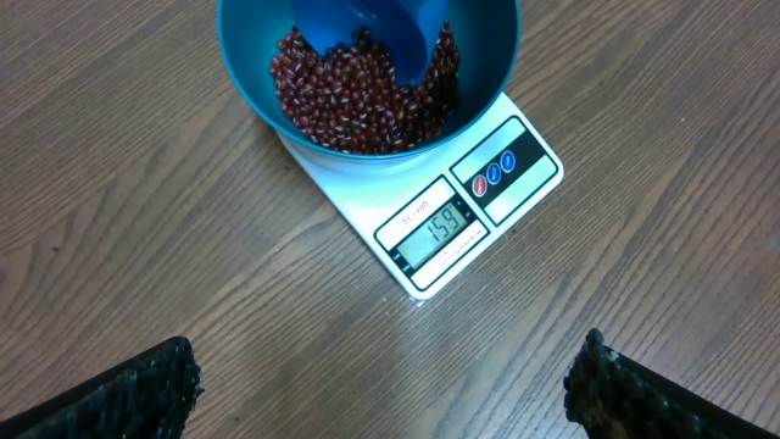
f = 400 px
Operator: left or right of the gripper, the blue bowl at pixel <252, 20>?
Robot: Left
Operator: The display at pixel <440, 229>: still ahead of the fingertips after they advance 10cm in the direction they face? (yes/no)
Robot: Yes
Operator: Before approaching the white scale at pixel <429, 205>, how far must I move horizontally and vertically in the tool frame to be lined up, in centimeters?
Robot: 2.7cm to the right, then 4.4cm down
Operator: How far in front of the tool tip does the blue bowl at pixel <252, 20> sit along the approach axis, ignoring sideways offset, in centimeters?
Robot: 19.9cm
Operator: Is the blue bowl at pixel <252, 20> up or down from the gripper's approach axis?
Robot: Up
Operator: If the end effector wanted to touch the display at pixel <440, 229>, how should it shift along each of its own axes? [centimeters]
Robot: 3.5cm to the right, then 5.9cm down, then 18.3cm forward
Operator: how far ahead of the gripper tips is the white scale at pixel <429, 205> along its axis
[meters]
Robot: 0.191m
